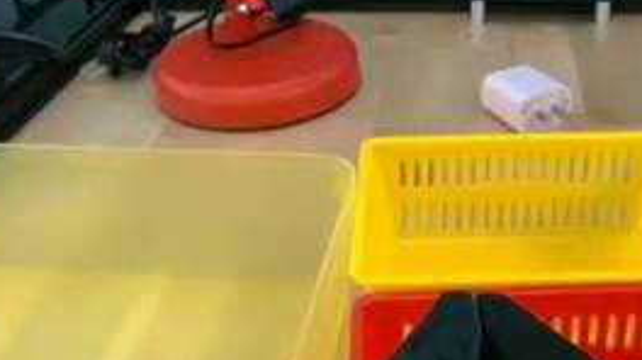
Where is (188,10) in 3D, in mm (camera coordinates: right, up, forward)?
(-115, 149, 716)

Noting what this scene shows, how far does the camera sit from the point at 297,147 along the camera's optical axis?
50.5 centimetres

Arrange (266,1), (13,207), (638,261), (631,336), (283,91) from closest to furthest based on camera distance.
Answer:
1. (631,336)
2. (638,261)
3. (13,207)
4. (283,91)
5. (266,1)

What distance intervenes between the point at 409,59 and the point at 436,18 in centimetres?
9.4

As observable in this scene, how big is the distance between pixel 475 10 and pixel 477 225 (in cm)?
32.2

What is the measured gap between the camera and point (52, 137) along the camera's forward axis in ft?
1.778

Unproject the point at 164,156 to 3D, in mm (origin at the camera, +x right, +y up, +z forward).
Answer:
(-72, 11, 376)

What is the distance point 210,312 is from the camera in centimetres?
37.2

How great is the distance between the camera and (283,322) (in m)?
0.360

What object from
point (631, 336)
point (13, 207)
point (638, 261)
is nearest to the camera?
point (631, 336)

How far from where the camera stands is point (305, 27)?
0.595 m

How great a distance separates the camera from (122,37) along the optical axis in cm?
62.9

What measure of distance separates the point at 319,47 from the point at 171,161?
0.729 feet

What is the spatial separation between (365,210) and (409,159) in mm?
56

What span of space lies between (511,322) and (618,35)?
0.592 m

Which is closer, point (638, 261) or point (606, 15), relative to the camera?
point (638, 261)

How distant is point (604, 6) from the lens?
64.2 centimetres

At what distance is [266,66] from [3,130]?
0.585 feet

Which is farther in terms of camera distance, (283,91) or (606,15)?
(606,15)

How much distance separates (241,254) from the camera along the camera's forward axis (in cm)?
39.0

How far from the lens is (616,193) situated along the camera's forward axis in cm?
37.6

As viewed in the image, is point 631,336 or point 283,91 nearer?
point 631,336

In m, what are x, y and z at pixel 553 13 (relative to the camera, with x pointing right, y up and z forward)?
(0.202, 0.145, 0.671)
